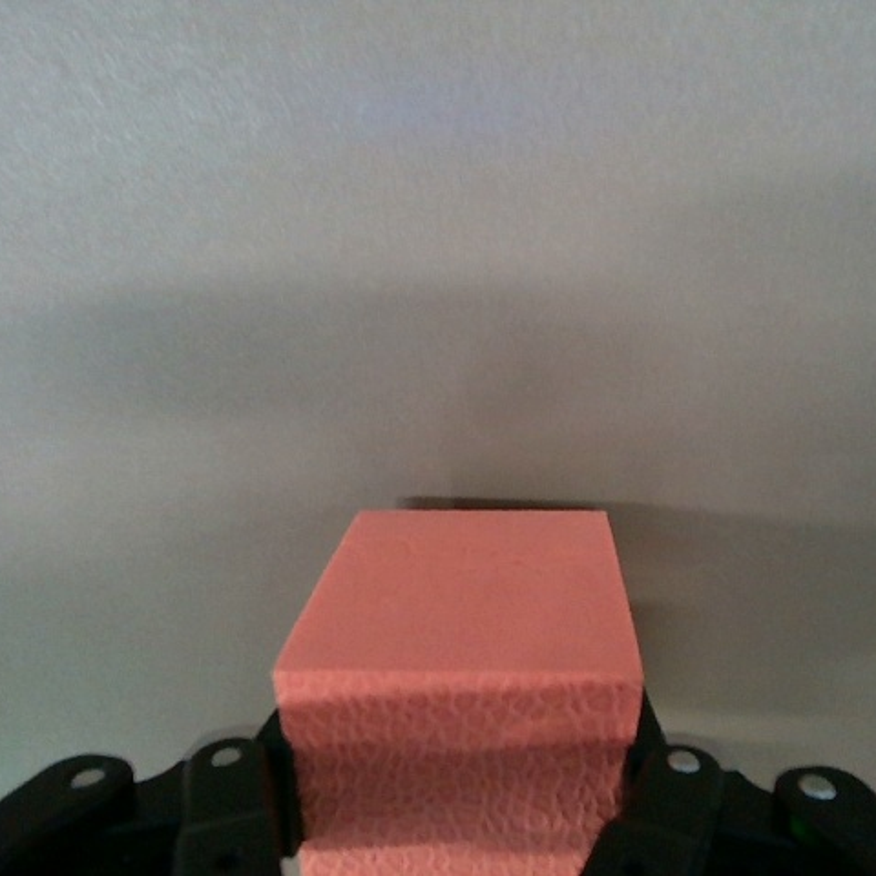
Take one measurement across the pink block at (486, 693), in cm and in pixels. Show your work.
Physical size ≈ 5.8 cm
Endpoints: (276, 693), (641, 693)
Size in pixels = 641 - 276 = 365 px
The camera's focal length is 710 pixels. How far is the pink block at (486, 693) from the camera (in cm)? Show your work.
Distance from the camera = focal length · physical size / size in pixels = 710 · 5.8 / 365 = 11.3 cm
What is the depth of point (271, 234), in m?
0.154
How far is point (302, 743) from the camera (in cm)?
11.4
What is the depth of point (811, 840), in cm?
9.7
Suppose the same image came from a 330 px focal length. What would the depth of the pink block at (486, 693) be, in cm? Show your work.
Distance from the camera = focal length · physical size / size in pixels = 330 · 5.8 / 365 = 5.2 cm
